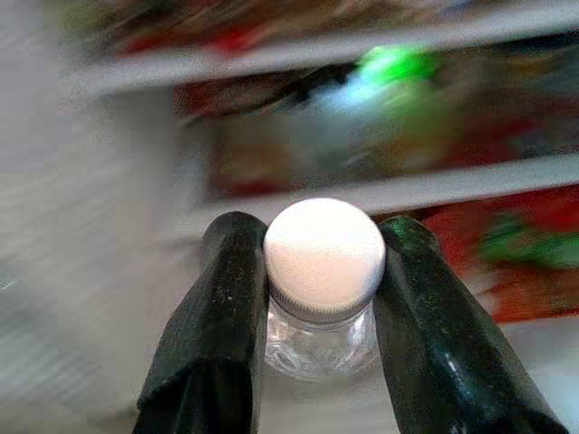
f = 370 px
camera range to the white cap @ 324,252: 3.3 in
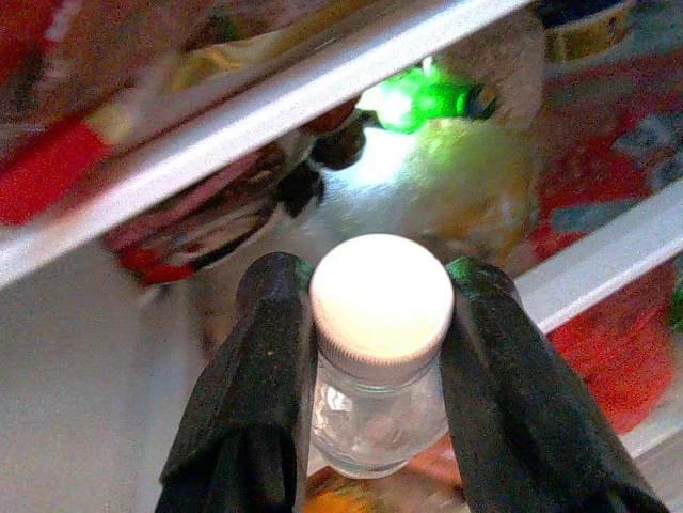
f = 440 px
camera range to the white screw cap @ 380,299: 3.3 in
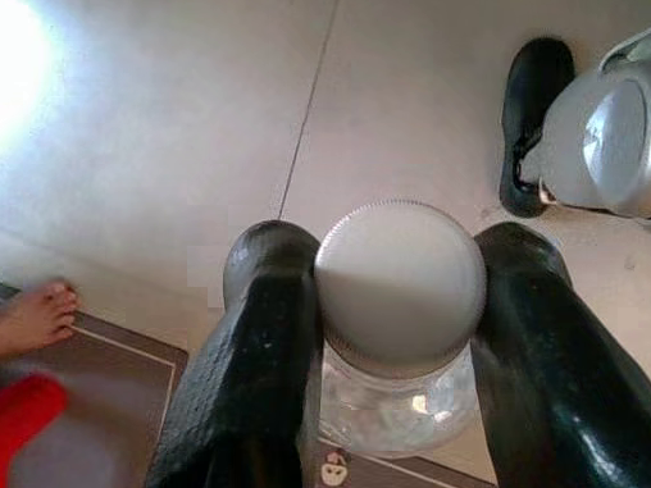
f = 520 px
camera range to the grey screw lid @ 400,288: 3.2 in
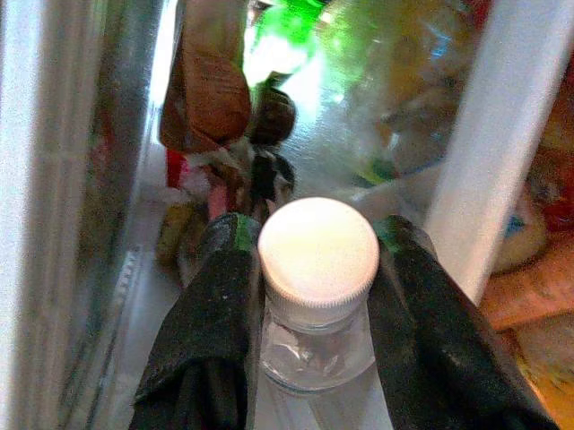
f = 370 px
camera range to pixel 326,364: 4.3 in
